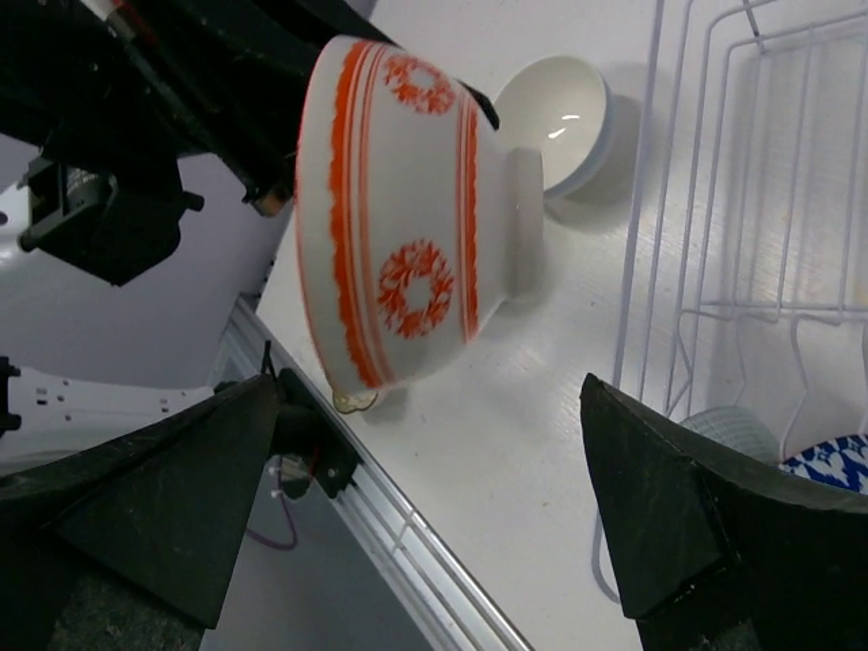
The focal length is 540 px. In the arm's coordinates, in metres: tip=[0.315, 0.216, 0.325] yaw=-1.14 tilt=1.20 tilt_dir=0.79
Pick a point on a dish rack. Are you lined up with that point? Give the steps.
Dish rack: at (746, 308)
Where the gripper would land if lowered vertically: (736, 408)
Gap right in the image ≈ 0.013 m
Gap up in the image ≈ 0.070 m
Image right, in the arm's axes = (cos(yaw), sin(yaw)) = (cos(-1.14), sin(-1.14)) = (0.418, -0.909)
Image up, in the arm's axes = (-sin(yaw), cos(yaw)) = (0.909, 0.418)
Move = gap right × image right + gap up × image up = 0.013 × (0.418, -0.909) + 0.070 × (0.909, 0.418) = (0.069, 0.017) m
Goal = tip + move = (0.315, 0.216) + (0.069, 0.017) = (0.384, 0.233) m
Distance to move = √(0.069² + 0.017²) = 0.071 m
Lined up (within 0.02 m)? 0.071 ≥ 0.02, so no
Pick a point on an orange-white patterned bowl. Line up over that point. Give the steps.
Orange-white patterned bowl: at (421, 216)
Where the gripper would land if lowered vertically: (736, 408)
Gap right in the image ≈ 0.018 m (measured parallel to the ground, though from here the point appears left of the landing spot)
Gap up in the image ≈ 0.039 m
Image right, in the arm's axes = (cos(yaw), sin(yaw)) = (cos(-1.14), sin(-1.14)) = (0.418, -0.909)
Image up, in the arm's axes = (-sin(yaw), cos(yaw)) = (0.909, 0.418)
Move = gap right × image right + gap up × image up = 0.018 × (0.418, -0.909) + 0.039 × (0.909, 0.418) = (0.043, 0.000) m
Goal = tip + move = (0.315, 0.216) + (0.043, 0.000) = (0.358, 0.216) m
Distance to move = √(0.043² + 0.000²) = 0.043 m
Lined up before the move (within 0.02 m)? 0.043 ≥ 0.02, so no
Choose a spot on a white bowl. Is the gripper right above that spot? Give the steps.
White bowl: at (552, 107)
Where the gripper would land if lowered vertically: (736, 408)
Gap right in the image ≈ -0.115 m
Gap up in the image ≈ 0.262 m
Image right, in the arm's axes = (cos(yaw), sin(yaw)) = (cos(-1.14), sin(-1.14)) = (0.418, -0.909)
Image up, in the arm's axes = (-sin(yaw), cos(yaw)) = (0.909, 0.418)
Move = gap right × image right + gap up × image up = -0.115 × (0.418, -0.909) + 0.262 × (0.909, 0.418) = (0.190, 0.214) m
Goal = tip + move = (0.315, 0.216) + (0.190, 0.214) = (0.505, 0.430) m
Distance to move = √(0.190² + 0.214²) = 0.286 m
Lined up (within 0.02 m)? 0.286 ≥ 0.02, so no
